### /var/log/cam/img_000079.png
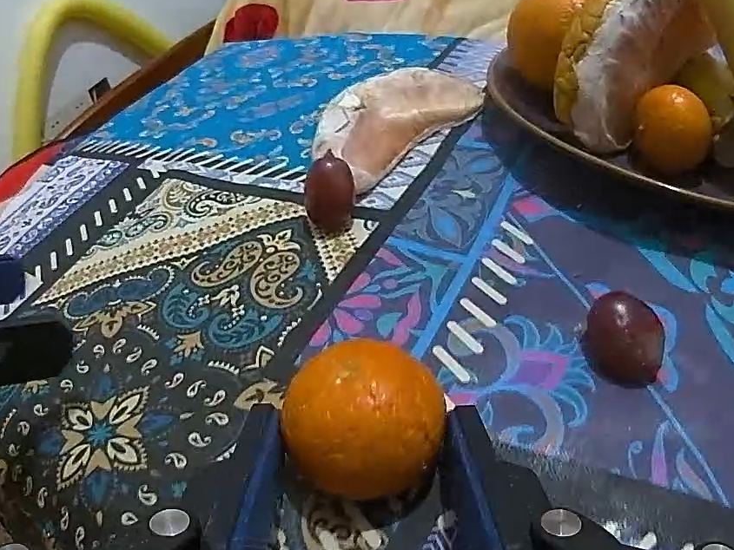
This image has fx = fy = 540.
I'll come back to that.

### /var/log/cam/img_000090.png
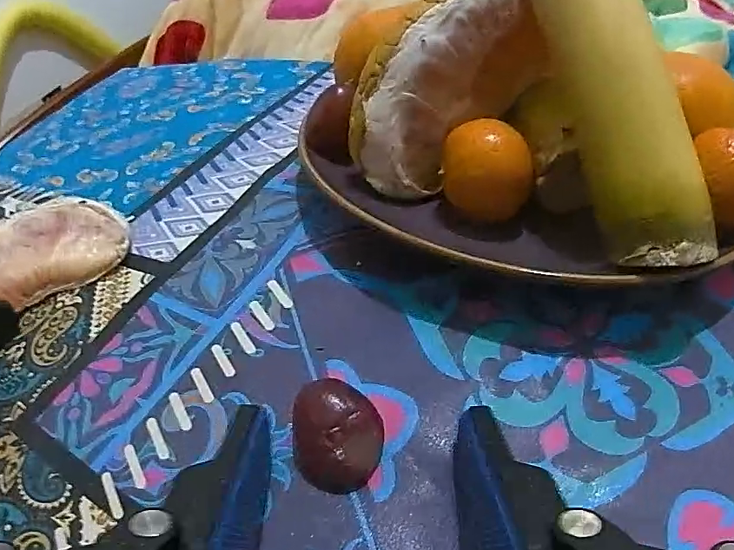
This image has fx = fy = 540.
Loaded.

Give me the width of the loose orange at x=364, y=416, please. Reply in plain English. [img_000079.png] Close to 1.4 in.
